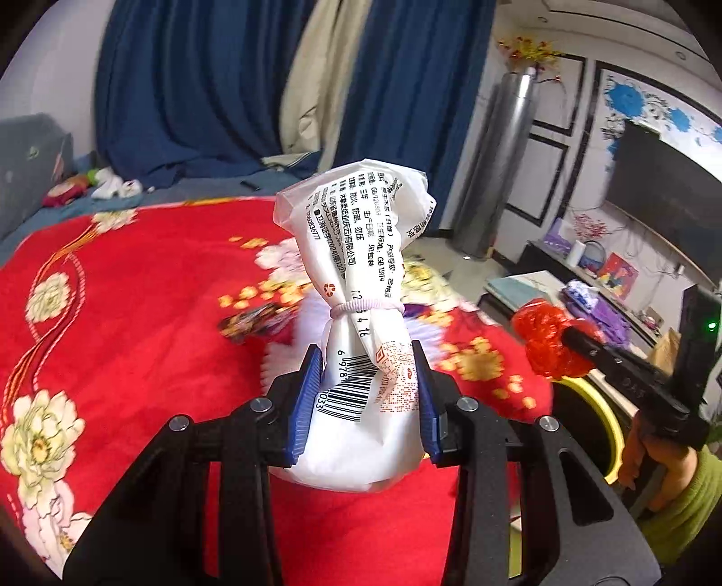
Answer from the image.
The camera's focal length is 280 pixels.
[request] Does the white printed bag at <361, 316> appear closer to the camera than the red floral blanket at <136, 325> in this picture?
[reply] yes
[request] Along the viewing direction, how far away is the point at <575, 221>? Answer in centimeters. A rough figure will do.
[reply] It's roughly 167 centimeters from the lens.
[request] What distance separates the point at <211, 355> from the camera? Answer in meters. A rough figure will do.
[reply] Approximately 0.24 meters.
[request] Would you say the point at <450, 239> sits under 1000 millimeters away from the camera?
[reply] no
